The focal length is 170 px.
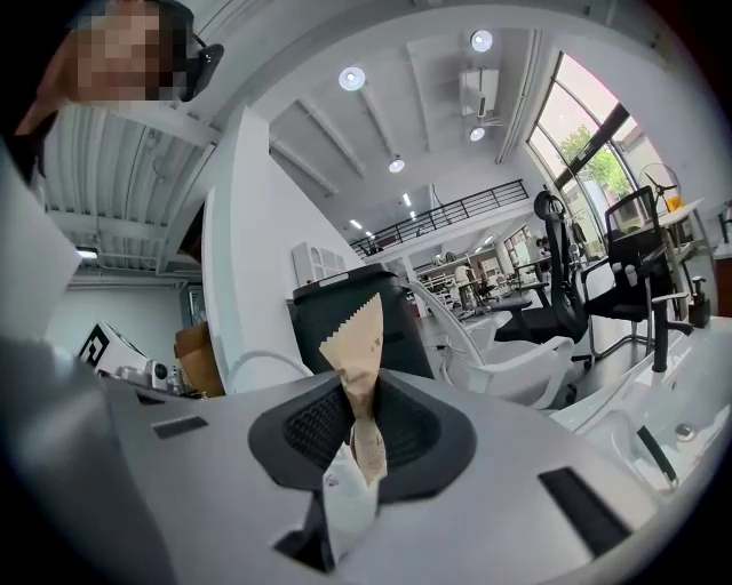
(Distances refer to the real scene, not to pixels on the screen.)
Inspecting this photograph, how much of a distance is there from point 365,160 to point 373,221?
6.702 feet

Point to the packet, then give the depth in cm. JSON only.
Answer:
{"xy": [358, 342], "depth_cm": 9.5}

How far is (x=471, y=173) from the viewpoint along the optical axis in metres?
4.298

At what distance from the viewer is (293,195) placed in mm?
2582

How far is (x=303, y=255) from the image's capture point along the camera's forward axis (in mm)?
2094

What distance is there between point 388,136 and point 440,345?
197.29 inches

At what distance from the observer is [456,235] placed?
14.780 feet

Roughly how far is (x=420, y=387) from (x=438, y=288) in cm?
529.4

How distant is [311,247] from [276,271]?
1.619m

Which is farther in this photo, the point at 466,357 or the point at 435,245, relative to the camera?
the point at 435,245

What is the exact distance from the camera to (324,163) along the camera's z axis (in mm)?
4333

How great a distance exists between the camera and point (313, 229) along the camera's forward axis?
2791mm

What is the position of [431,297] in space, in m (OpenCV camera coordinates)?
(0.188, 0.029, 0.486)

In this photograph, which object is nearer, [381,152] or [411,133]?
[411,133]

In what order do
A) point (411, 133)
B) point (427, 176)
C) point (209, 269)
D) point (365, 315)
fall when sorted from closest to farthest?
point (365, 315)
point (209, 269)
point (411, 133)
point (427, 176)

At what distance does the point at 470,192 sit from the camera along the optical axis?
14.389 feet

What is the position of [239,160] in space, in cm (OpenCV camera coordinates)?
(-61.9, -61.9, 60.9)

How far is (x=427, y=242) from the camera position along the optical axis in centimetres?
479.6
